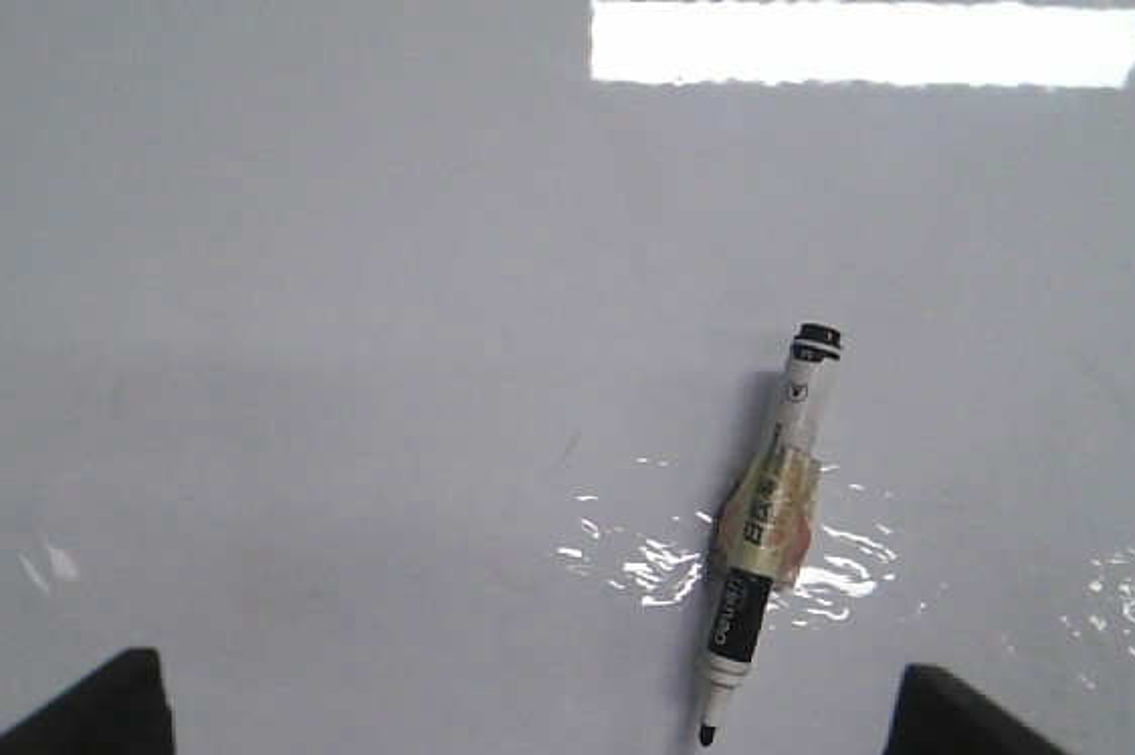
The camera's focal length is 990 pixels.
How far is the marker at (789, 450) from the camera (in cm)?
30.7
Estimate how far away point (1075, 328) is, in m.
0.340
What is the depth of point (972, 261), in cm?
34.0
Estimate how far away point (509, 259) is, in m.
0.333
